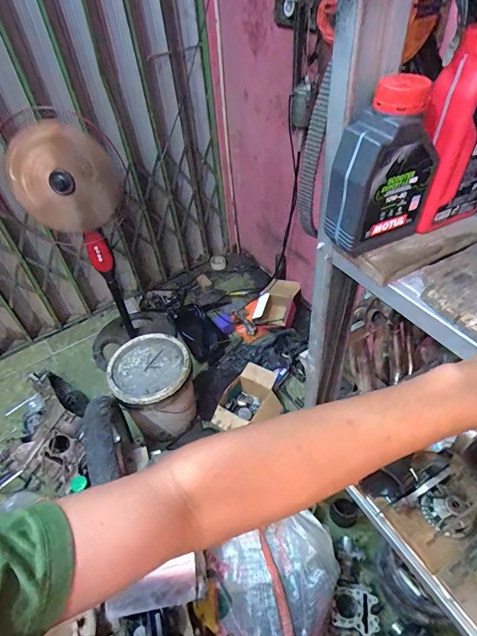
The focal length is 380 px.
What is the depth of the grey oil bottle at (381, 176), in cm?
45.7
